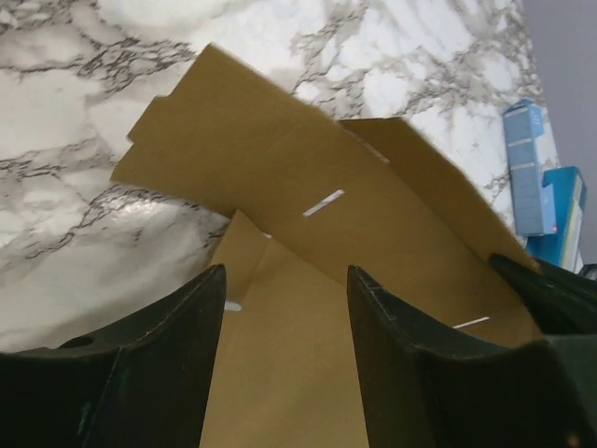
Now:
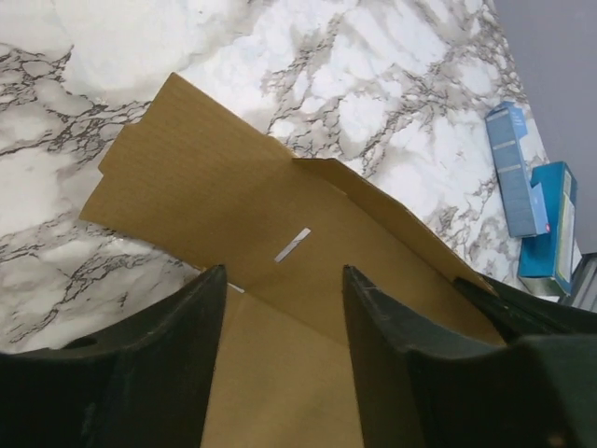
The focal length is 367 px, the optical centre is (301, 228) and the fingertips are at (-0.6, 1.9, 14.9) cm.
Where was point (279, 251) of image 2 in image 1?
[309, 207]
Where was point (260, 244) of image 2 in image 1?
[290, 199]
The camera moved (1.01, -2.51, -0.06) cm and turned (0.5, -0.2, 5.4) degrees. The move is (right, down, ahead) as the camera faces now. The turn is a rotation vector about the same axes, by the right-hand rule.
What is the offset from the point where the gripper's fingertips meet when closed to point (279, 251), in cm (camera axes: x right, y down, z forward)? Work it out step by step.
Same point in image 1: (309, 207)
Lens distortion: small
Corrected for the turn = (309, 207) rotated by (-0.5, 0.2, -5.4) degrees = (308, 209)
Parallax in y = 209 - 251 = -42 px
Pixels from centre = 209 - 228 = -19 px
Depth = (focal length * move down - pixels from centre * move ahead) / parallax = (367 * (-2.51) - (-19) * (-0.06)) / (-42) = (-921.17 - 1.14) / (-42) = -922.31 / (-42) = 22.0 cm
Right of the camera = (x - centre x) * depth / focal length = (279 - 301) * 22.0 / 367 = -1.3 cm
Down from the camera = (y - centre y) * depth / focal length = (251 - 228) * 22.0 / 367 = 1.4 cm
Offset = (right, down, depth) - fingertips = (-1.3, 1.4, 22.0) - (-0.6, 1.9, 14.9) = (-0.7, -0.5, 7.1) cm
Between the fingers? no
